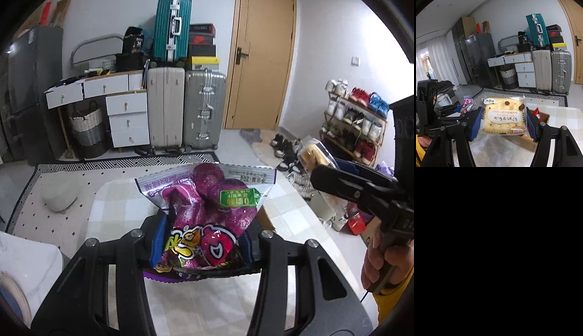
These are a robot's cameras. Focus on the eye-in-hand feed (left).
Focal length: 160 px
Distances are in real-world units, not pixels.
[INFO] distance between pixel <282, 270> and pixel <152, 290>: 36 centimeters
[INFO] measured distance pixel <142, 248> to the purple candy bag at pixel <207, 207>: 5 centimeters
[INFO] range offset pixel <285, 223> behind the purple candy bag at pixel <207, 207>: 36 centimeters
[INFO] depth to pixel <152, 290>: 27 centimeters
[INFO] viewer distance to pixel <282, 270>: 5 centimeters
